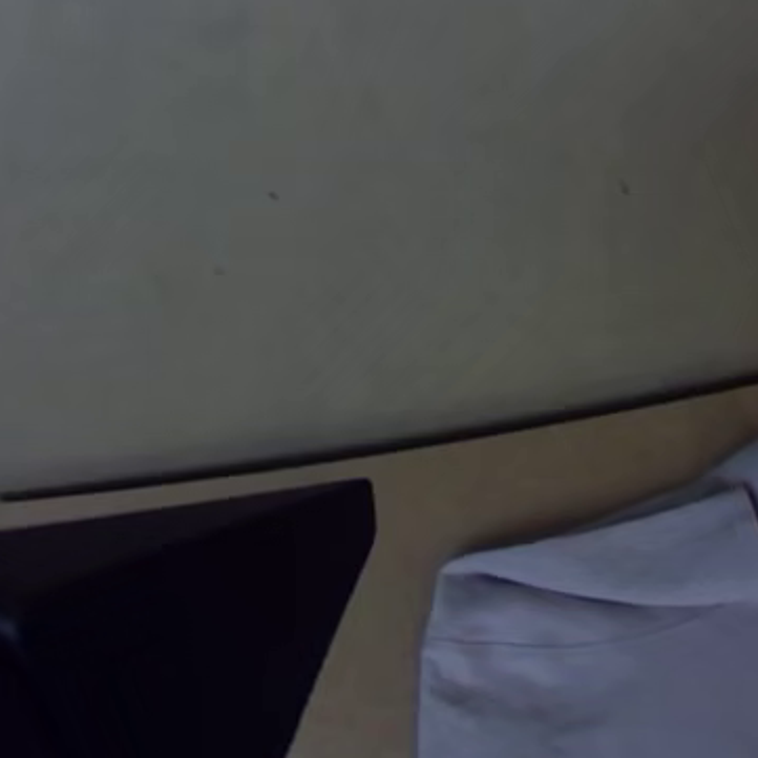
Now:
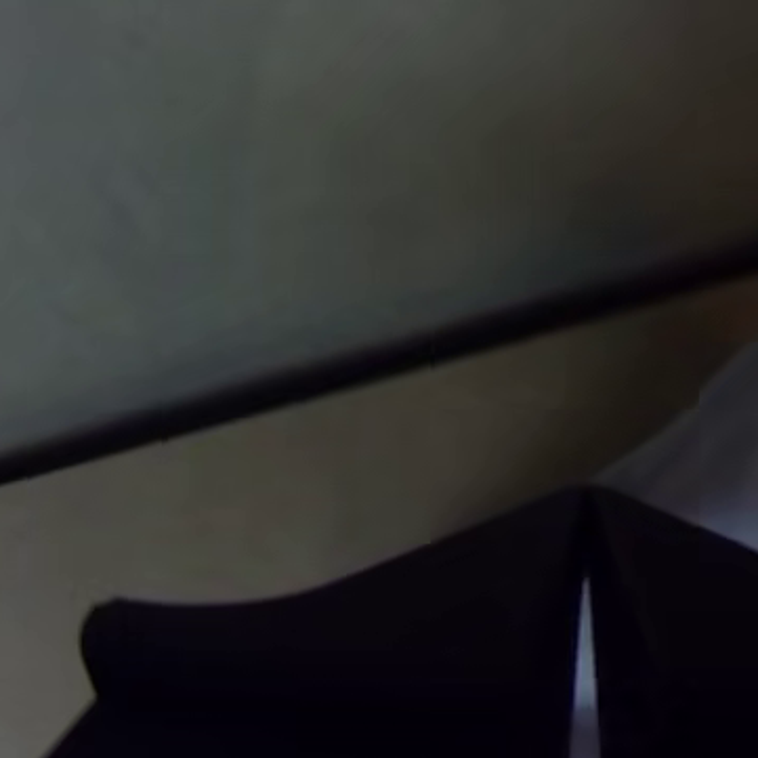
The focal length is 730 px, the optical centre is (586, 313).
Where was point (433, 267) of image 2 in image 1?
[498, 385]
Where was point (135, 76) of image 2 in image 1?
[401, 295]
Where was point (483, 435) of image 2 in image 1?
[514, 462]
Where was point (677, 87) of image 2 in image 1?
[607, 316]
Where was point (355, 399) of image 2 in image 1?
[456, 442]
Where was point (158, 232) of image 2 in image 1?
[387, 354]
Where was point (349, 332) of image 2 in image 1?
[454, 413]
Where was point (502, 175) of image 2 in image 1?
[533, 348]
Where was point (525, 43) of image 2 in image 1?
[546, 298]
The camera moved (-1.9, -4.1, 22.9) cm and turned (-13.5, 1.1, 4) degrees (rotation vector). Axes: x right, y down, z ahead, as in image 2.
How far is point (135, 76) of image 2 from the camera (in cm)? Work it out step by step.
In image 1: (401, 295)
Lens distortion: too large to triangulate
Depth by eye ≈ 10.7 cm
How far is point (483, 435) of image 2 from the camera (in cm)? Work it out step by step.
In image 1: (514, 462)
Lens distortion: small
Corrected for the turn = (514, 462) rotated by (13.5, -1.1, -4) degrees = (506, 293)
Parallax in y = 293 - 435 = -142 px
Pixels from centre = 293 - 313 = -20 px
Depth = (focal length × move down - pixels from centre × move ahead) / parallax = (730 × (-4.1) - (-20) × 22.9) / (-142) = (-2993 - (-458)) / (-142) = -2535 / (-142) = 17.9 cm
